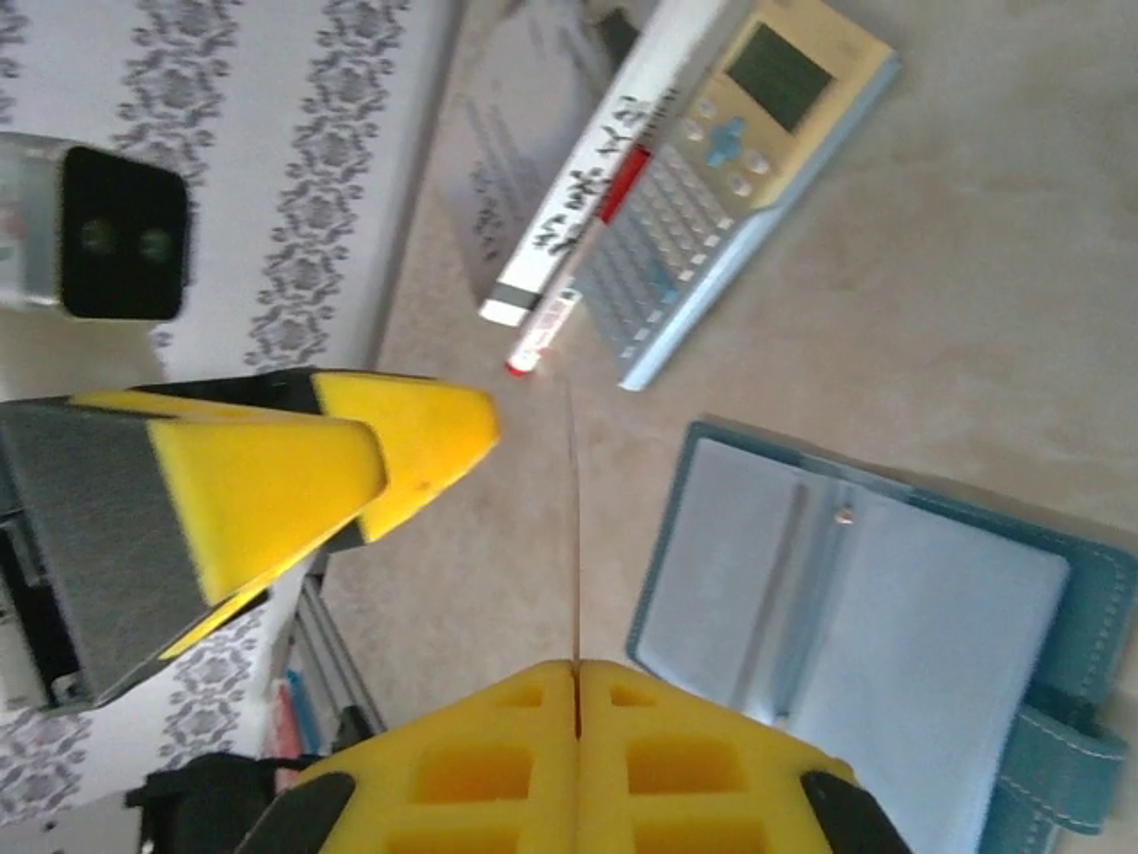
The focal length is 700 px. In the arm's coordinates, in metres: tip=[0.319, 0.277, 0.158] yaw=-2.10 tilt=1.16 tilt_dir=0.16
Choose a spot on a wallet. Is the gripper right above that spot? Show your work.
Wallet: at (930, 636)
Spot straight below the gripper: (1034, 685)
Error right in the picture ≈ -0.024 m
Error up in the picture ≈ 0.013 m
Picture right, in the arm's axes = (cos(yaw), sin(yaw)) = (cos(-2.10), sin(-2.10)) = (-0.505, -0.863)
Picture up, in the arm's axes = (-sin(yaw), cos(yaw)) = (0.863, -0.505)
Move = error right × picture right + error up × picture up = -0.024 × (-0.505, -0.863) + 0.013 × (0.863, -0.505) = (0.023, 0.014) m
Goal = tip + move = (0.319, 0.277) + (0.023, 0.014) = (0.342, 0.291) m
Distance to move = √(0.023² + 0.014²) = 0.027 m
Lined up (within 0.02 m)? 0.027 ≥ 0.02, so no
